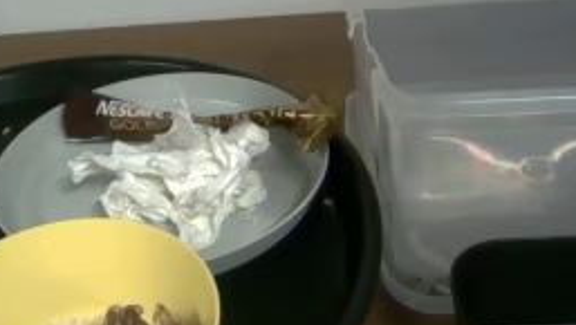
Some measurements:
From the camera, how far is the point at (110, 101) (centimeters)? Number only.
45.8
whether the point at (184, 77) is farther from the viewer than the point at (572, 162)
yes
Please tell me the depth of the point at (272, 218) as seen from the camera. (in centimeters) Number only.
39.0
